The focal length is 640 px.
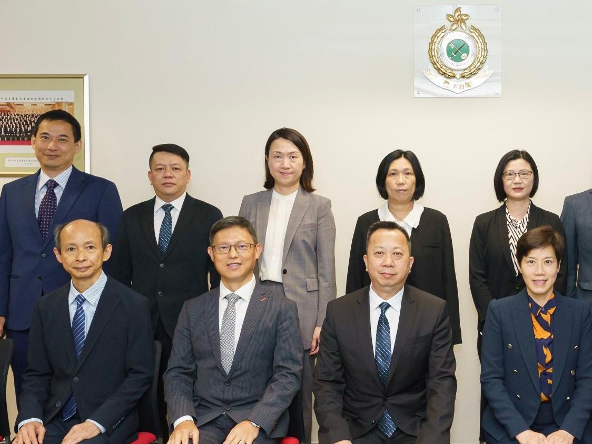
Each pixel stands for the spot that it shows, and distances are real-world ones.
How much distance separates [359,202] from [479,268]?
1121mm

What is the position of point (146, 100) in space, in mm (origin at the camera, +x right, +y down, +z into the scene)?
(-952, -805, 4705)

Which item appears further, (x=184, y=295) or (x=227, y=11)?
(x=227, y=11)

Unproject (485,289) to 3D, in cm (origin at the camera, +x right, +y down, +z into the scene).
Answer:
(105, 37, 344)

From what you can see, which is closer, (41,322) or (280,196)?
(41,322)

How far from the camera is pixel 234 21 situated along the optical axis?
15.0 feet

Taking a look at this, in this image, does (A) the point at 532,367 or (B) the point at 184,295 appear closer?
(A) the point at 532,367

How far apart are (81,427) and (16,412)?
2316 millimetres

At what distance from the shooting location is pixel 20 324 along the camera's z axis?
3875 mm

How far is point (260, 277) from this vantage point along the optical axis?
12.3 feet

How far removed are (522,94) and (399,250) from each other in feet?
6.51

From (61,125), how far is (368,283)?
1929mm

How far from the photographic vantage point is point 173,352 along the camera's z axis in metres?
3.06

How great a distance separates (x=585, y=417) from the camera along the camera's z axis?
2517 mm

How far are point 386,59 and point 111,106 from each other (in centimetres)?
188

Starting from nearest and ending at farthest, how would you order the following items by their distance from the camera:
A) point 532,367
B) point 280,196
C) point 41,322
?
point 532,367, point 41,322, point 280,196

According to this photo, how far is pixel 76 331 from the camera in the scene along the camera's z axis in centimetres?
316

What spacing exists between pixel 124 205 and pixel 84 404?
1.92m

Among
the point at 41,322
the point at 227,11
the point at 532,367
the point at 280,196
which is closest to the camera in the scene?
the point at 532,367

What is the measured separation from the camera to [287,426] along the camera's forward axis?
2.95 m

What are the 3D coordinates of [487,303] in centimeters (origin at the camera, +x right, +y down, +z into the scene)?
(105, 44, 338)

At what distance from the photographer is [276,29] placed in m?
4.51

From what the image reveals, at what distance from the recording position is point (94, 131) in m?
4.78
